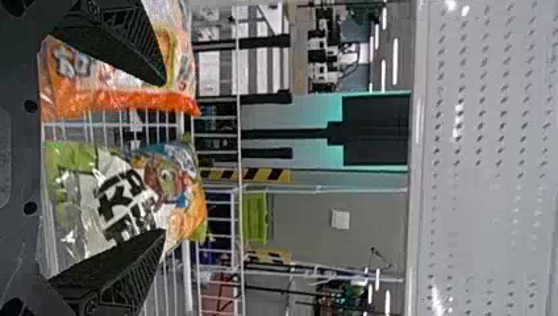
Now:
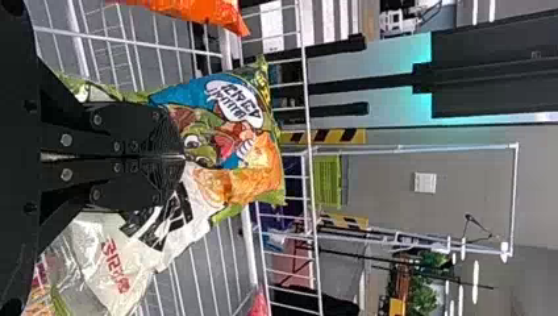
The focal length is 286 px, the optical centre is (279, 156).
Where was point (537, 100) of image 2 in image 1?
hidden
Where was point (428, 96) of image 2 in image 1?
[340, 147]
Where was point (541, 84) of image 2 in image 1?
hidden
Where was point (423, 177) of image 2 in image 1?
[338, 214]
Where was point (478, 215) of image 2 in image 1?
[382, 248]
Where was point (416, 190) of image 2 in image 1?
[333, 226]
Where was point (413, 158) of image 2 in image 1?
[330, 197]
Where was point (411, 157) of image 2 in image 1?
[328, 196]
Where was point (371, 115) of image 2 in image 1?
[294, 159]
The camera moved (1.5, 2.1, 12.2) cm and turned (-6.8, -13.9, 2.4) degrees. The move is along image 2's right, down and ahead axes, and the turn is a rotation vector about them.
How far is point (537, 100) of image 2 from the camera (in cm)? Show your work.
In image 1: hidden, so can't triangulate
Depth ≈ 98.1 cm
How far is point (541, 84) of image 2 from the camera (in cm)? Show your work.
In image 1: hidden, so can't triangulate
Depth ≈ 95.6 cm
